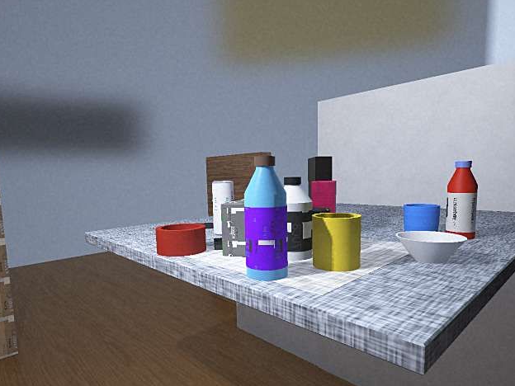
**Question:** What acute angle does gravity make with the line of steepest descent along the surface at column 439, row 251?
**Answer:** 36°

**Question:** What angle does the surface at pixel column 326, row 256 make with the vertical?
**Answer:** 1°

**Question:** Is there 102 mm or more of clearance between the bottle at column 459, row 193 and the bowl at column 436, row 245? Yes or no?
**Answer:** yes

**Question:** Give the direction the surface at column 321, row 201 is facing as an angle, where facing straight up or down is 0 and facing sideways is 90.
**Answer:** 90°

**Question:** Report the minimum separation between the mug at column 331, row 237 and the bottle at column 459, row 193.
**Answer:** 280 mm

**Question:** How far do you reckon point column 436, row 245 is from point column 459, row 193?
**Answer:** 270 mm

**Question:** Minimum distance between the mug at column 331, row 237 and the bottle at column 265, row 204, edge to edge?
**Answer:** 51 mm

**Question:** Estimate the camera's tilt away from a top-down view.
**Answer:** 87°

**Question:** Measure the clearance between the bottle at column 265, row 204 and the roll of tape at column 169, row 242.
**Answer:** 157 mm

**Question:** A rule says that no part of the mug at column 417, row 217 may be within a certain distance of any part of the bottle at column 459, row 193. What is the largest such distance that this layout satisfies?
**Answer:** 16 mm

